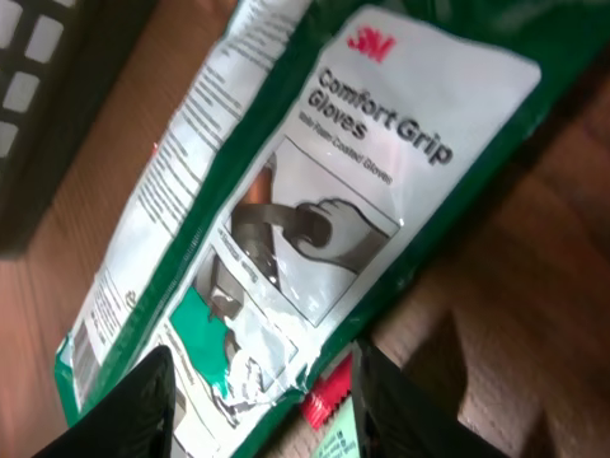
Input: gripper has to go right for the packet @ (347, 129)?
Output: Yep
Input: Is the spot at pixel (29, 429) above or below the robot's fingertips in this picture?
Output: Below
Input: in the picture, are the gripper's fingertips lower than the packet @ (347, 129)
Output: Yep
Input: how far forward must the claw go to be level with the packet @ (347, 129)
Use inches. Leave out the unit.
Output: 2.0
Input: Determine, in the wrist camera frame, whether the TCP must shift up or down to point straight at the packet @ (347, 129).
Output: up
